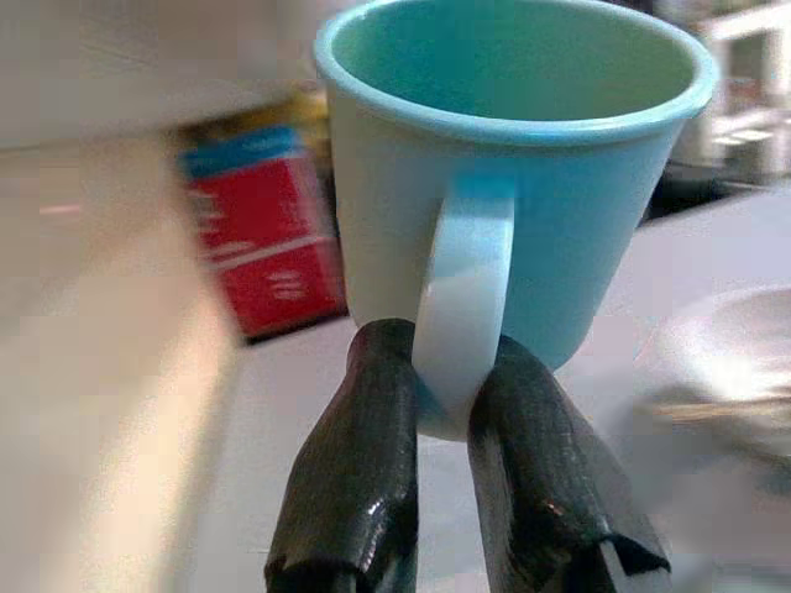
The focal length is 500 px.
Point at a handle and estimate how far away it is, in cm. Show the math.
Location: (465, 284)
Edges: (441, 436), (482, 174)
Size in the image = √((482 − 441)² + (436 − 174)²) = 265 px
True size ≈ 4.4 cm
Distance from the camera = focal length × true size ÷ size in the image = 500 × 4.4 ÷ 265 = 8.3 cm
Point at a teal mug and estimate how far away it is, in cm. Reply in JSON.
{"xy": [503, 130], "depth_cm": 7.8}
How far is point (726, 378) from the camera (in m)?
0.314
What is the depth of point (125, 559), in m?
0.294
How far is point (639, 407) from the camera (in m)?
0.353
